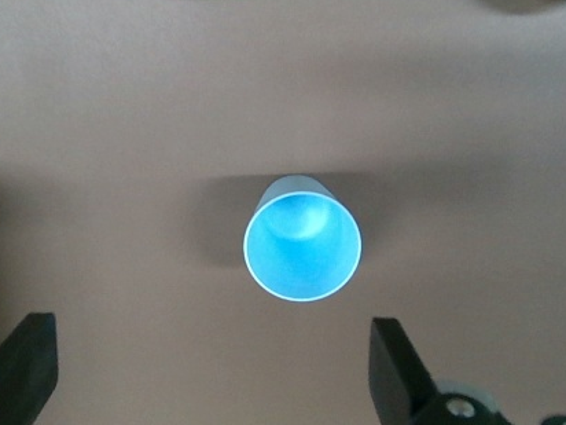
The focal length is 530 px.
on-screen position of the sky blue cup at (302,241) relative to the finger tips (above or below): above
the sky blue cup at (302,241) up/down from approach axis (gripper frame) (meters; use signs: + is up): -0.039
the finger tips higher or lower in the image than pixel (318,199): lower
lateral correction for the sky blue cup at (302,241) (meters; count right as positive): 0.055
